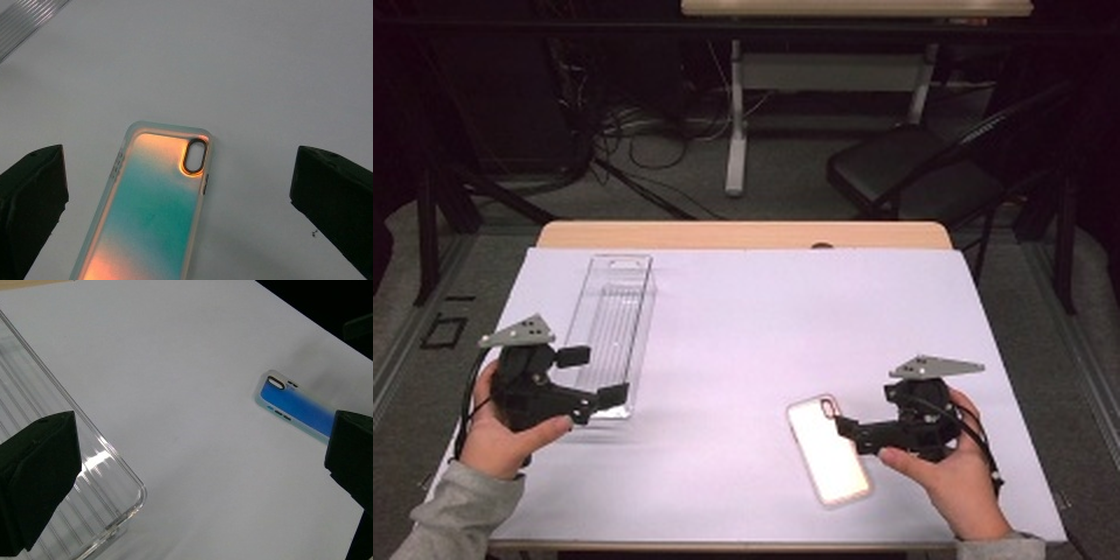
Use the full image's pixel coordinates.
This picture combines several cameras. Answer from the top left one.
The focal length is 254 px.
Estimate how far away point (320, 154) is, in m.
0.081
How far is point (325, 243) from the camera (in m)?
0.154
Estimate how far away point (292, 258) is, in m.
0.154
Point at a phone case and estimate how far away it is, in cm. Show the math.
Position in the image: (154, 210)
Endpoints: (101, 196), (198, 218)
Span in the image = sqrt((198 - 101)**2 + (218 - 196)**2) = 99 px
True span ~ 7.6 cm
Depth = focal length * true span / span in the image = 254 * 7.6 / 99 = 19.5 cm
